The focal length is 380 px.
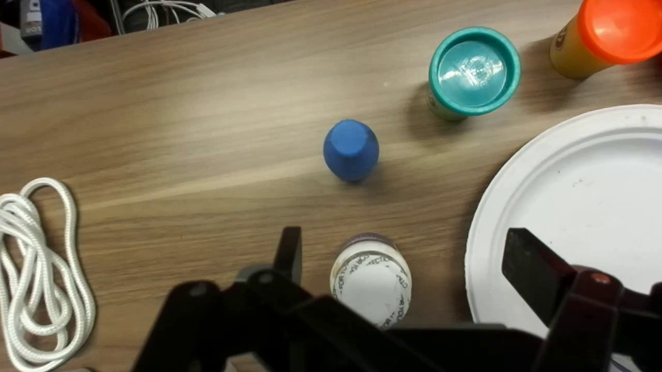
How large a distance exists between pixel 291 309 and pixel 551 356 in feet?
0.187

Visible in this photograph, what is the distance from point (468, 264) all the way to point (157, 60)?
0.272 metres

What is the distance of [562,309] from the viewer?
0.307 feet

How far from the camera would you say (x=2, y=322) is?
0.975 ft

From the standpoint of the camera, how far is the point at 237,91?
0.286m

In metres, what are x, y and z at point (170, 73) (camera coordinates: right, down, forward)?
(-0.124, -0.088, 0.290)

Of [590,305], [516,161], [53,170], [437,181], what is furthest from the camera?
[53,170]

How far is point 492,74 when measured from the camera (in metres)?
0.219

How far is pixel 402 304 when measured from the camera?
0.191 metres

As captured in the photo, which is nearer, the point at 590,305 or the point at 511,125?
the point at 590,305

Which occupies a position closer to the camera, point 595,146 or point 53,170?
point 595,146

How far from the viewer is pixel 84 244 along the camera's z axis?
29.4cm

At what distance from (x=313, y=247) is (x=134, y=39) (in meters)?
0.211

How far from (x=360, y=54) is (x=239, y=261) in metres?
0.178

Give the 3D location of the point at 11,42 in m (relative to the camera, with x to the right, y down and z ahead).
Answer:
(-0.863, -0.393, 1.019)

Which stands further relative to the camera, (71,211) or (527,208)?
(71,211)

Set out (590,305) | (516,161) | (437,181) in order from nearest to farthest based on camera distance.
(590,305), (516,161), (437,181)

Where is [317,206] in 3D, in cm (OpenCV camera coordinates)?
(-1.2, 1.4, 28.0)

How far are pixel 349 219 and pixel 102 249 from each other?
0.192 metres

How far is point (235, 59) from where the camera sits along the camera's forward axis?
28.6cm

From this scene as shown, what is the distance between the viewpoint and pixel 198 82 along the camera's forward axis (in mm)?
288

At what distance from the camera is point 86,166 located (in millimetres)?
295

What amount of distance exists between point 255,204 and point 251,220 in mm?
13
